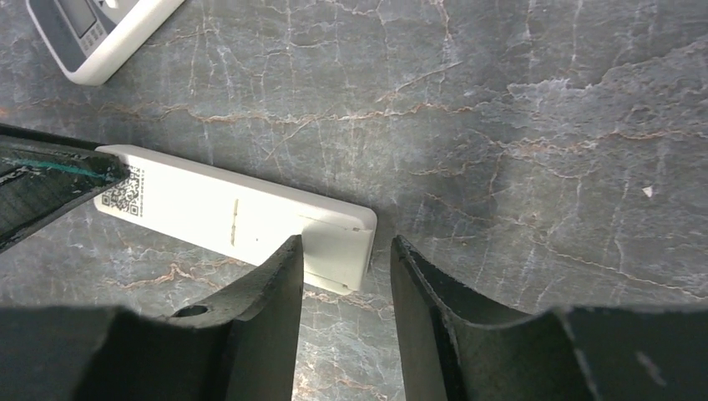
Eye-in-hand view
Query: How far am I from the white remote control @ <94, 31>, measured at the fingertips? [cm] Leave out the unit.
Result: 16.0
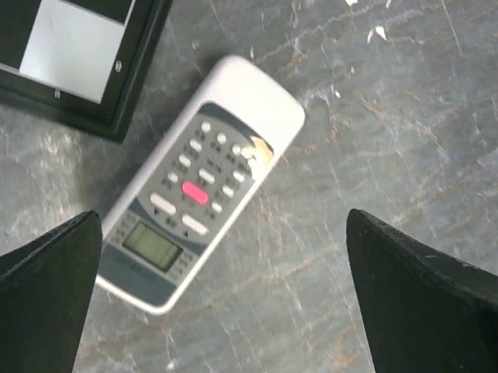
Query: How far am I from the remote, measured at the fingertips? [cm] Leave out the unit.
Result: 6.4
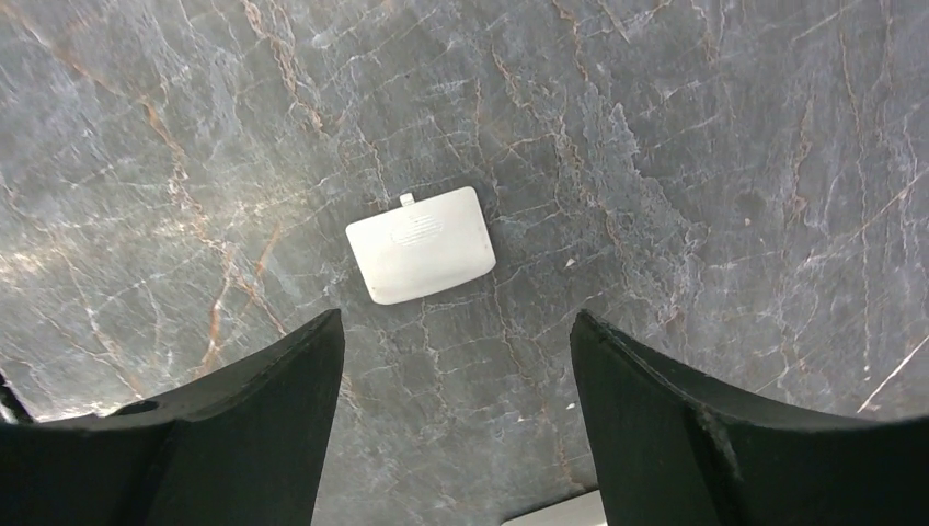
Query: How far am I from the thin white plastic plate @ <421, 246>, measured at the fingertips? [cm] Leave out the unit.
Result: 3.6
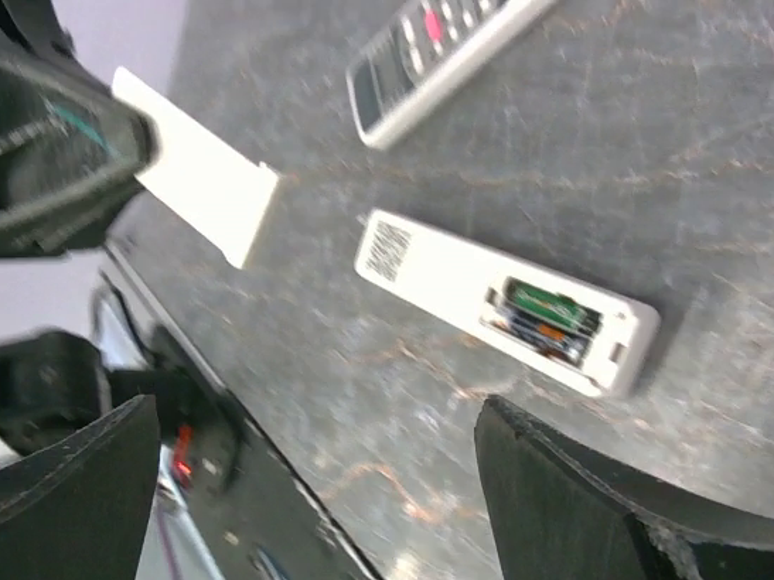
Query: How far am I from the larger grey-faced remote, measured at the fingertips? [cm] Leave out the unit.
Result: 21.7
